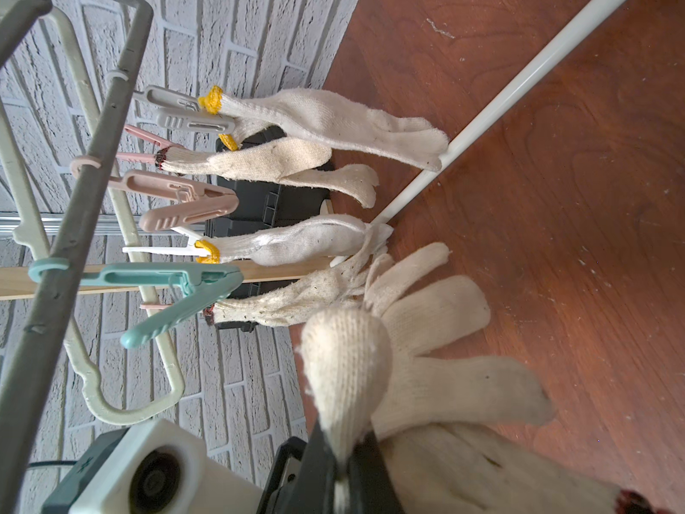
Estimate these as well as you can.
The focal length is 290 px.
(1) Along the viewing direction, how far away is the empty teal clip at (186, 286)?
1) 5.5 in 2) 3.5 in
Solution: 1)
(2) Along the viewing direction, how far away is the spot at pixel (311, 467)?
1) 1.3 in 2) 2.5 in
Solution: 2)
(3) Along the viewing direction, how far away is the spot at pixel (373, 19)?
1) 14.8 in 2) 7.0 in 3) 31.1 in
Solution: 1)
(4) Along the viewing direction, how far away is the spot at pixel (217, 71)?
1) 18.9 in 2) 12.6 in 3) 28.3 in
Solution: 1)
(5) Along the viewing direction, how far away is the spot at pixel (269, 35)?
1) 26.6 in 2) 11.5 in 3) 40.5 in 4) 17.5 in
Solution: 4)
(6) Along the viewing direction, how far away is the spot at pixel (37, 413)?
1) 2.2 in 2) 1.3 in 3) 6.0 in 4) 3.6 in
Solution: 4)
